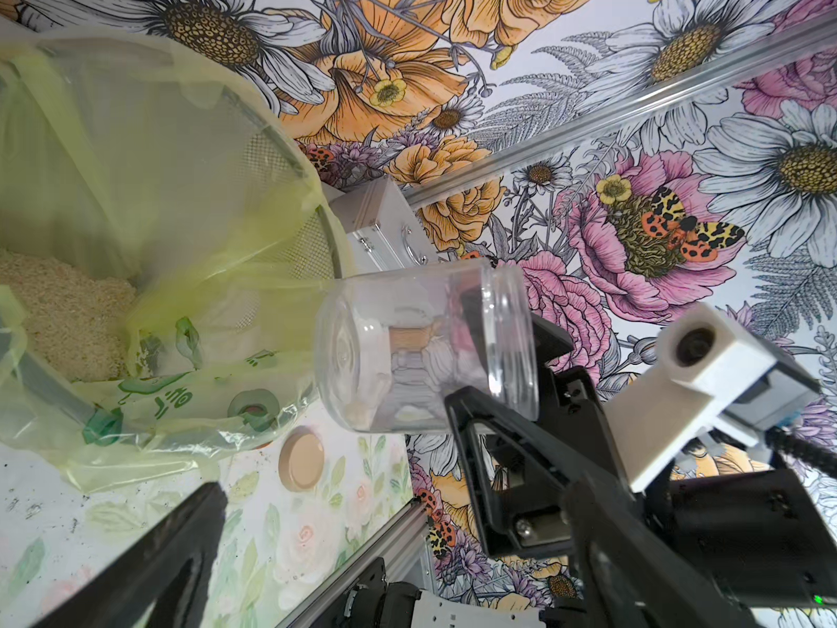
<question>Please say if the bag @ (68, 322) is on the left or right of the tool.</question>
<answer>It's left for the bag @ (68, 322).</answer>
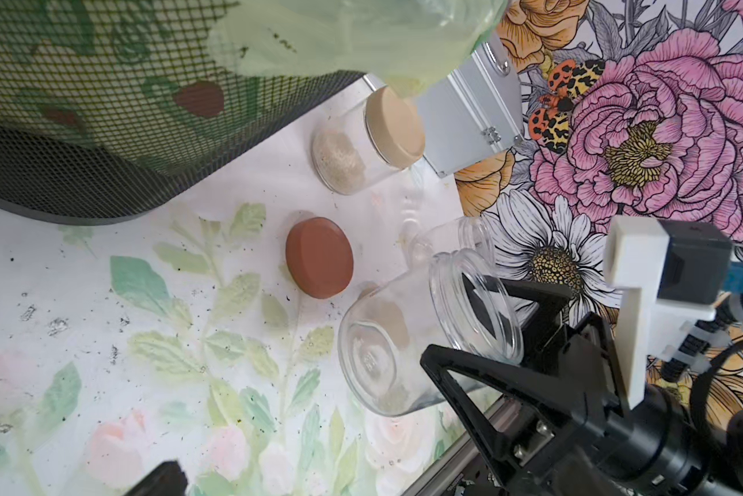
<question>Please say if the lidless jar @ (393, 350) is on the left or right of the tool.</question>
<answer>It's right for the lidless jar @ (393, 350).</answer>
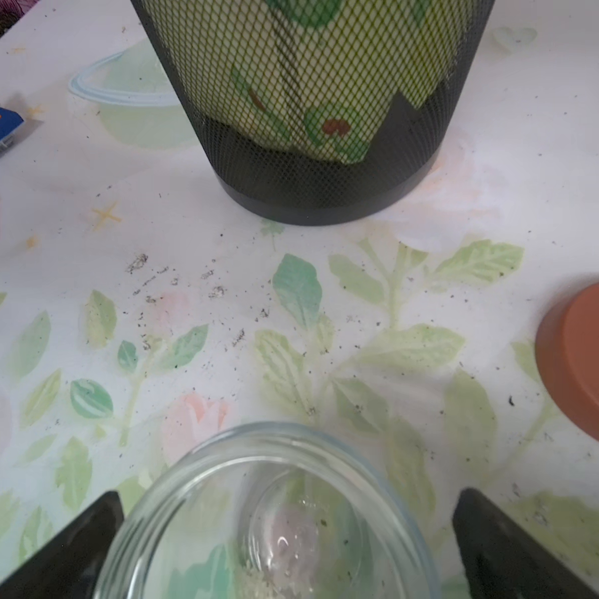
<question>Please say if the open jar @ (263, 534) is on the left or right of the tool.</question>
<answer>It's left for the open jar @ (263, 534).</answer>
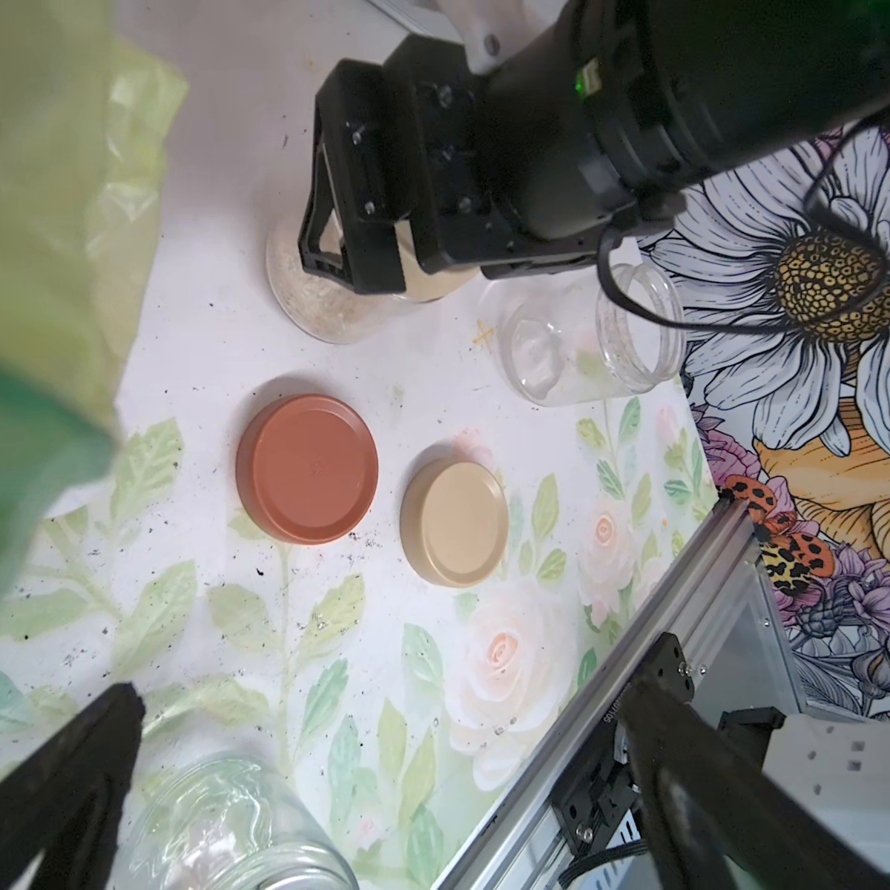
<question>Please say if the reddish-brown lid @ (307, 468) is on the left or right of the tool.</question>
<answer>It's left for the reddish-brown lid @ (307, 468).</answer>
